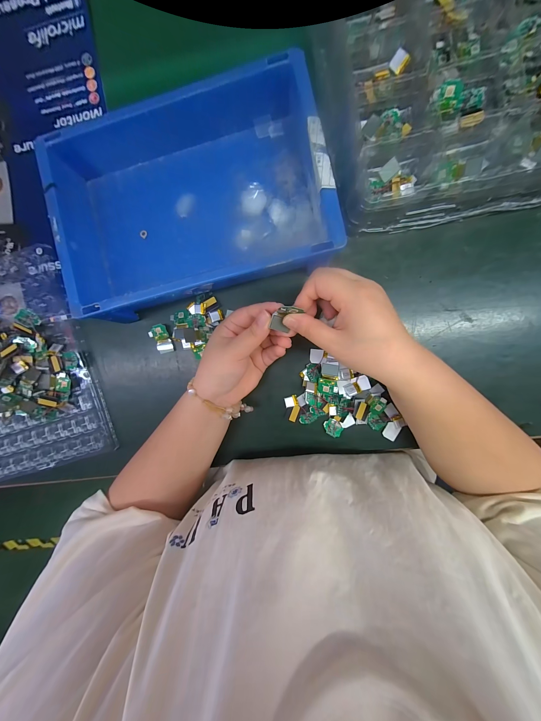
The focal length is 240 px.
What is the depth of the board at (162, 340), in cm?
32.8
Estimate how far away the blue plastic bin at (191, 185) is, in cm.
28.9
